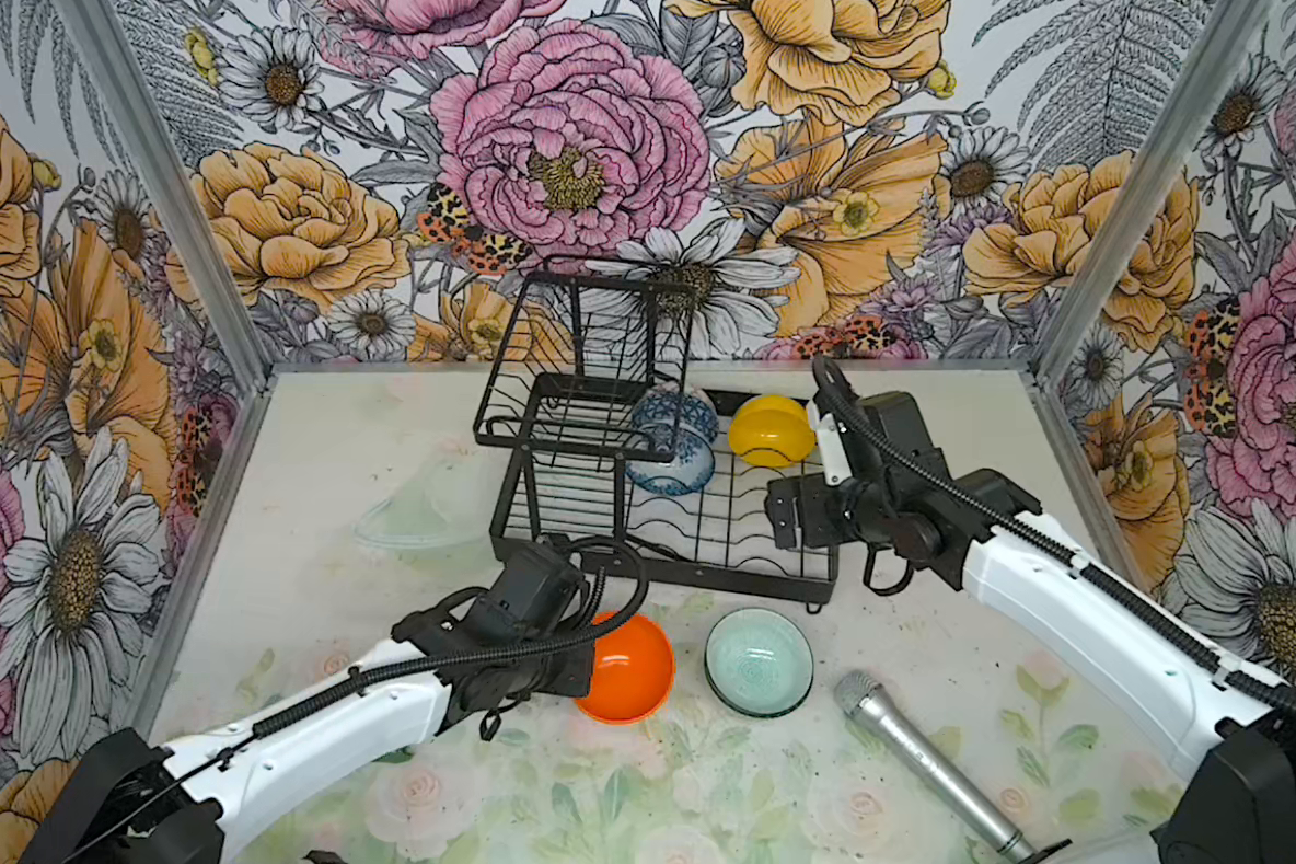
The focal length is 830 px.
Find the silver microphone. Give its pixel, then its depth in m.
(860, 691), 0.879 m
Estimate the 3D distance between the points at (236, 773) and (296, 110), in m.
0.79
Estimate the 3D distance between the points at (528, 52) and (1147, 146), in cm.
74.6
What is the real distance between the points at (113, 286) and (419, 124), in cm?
39.1
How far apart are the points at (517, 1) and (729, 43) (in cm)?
23.5
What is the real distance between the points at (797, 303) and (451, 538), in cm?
58.3
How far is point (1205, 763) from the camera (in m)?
0.43
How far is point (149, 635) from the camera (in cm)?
101.0
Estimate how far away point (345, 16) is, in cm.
89.3
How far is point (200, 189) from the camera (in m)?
1.05
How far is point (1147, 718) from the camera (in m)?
0.48
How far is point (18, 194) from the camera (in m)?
0.79
